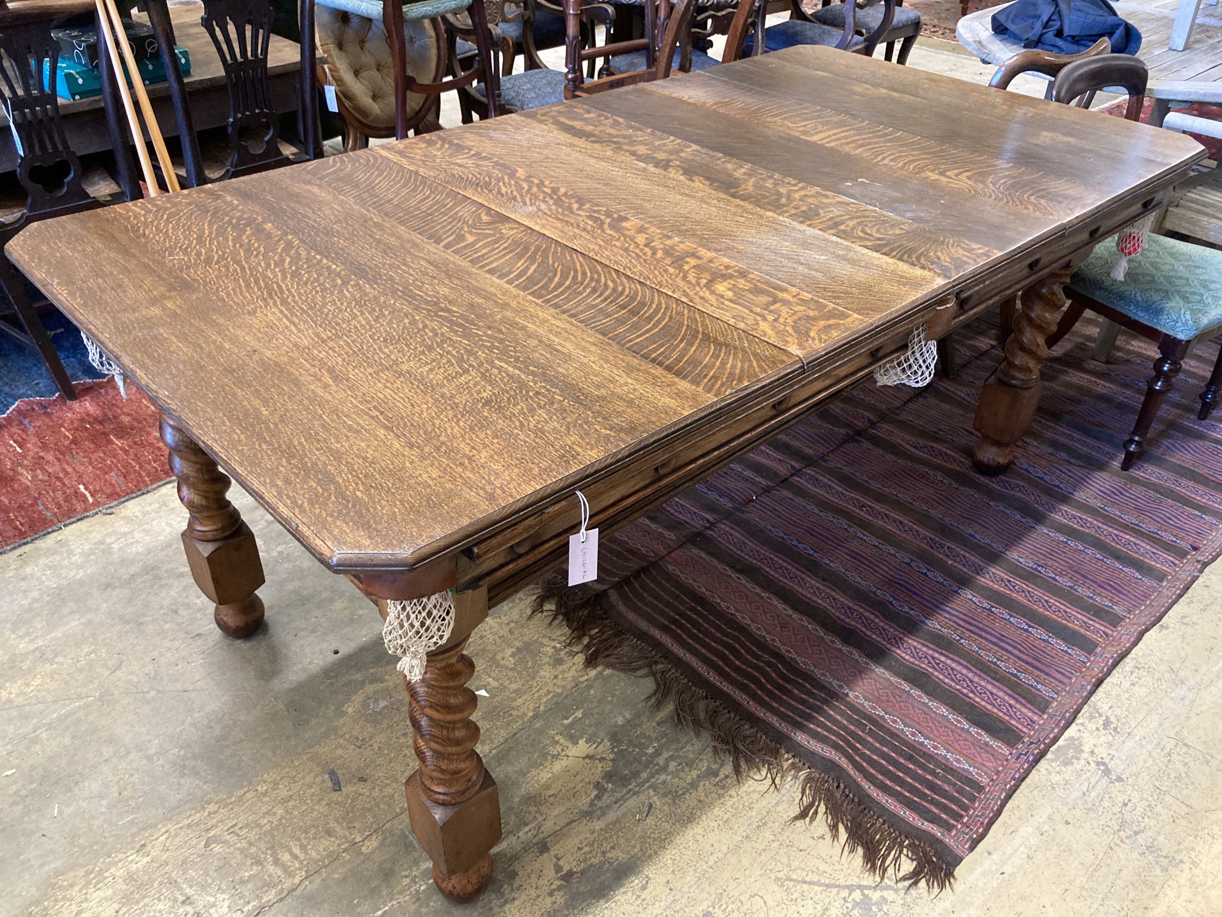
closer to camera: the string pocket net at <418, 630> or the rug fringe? The string pocket net
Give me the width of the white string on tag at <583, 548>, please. 0.04 m
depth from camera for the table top 2.31 m
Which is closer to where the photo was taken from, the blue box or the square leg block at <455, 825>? The square leg block
